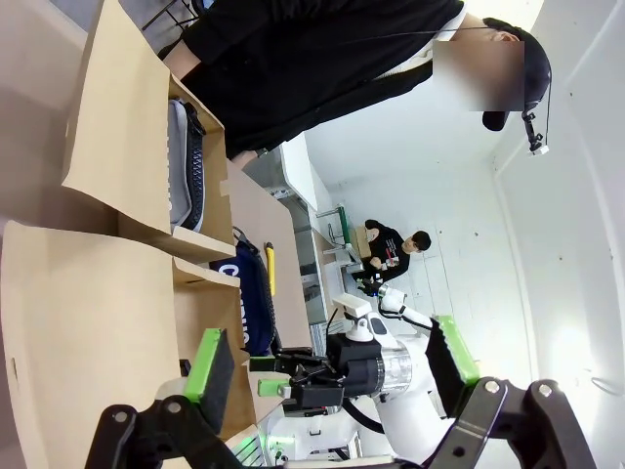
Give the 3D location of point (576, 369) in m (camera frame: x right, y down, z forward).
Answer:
(2.158, 1.062, 2.175)

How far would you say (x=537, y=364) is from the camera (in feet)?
9.137

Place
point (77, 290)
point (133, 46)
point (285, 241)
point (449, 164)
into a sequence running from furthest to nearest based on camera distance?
1. point (449, 164)
2. point (285, 241)
3. point (133, 46)
4. point (77, 290)

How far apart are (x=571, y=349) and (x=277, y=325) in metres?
2.706

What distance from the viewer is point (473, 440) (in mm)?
74

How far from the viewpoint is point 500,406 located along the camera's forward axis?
8.5 cm

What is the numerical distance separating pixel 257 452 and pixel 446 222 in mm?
3018

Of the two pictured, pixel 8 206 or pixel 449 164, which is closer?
pixel 8 206

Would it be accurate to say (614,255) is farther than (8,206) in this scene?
Yes

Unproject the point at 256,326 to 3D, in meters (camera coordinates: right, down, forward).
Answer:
(-0.106, 0.165, 0.651)

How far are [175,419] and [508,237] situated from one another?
12.275 feet

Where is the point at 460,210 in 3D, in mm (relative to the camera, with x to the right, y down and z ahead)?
(1507, -296, 3385)

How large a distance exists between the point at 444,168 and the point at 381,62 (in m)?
3.117

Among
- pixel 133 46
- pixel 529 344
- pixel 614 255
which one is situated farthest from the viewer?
pixel 529 344

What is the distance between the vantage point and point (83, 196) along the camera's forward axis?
13.95 inches

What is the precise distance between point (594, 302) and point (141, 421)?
2.916m

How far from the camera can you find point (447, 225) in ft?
11.063

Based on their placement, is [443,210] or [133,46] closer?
[133,46]

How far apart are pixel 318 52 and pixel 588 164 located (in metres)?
2.361

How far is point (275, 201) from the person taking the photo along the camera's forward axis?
3.734 ft

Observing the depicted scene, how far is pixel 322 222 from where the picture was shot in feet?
7.535

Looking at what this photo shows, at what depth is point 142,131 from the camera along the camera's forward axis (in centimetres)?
33.5

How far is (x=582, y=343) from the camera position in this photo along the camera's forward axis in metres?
2.133
